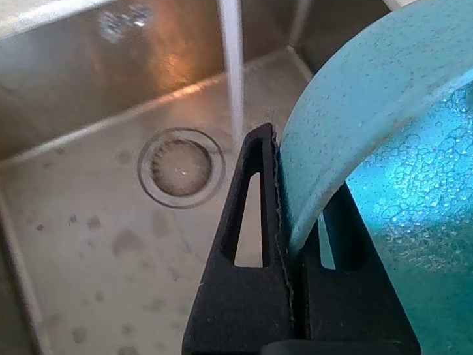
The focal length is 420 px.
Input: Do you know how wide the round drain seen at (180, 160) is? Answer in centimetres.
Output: 11.8 centimetres
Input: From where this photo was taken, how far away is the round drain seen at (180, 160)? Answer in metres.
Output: 0.585 metres
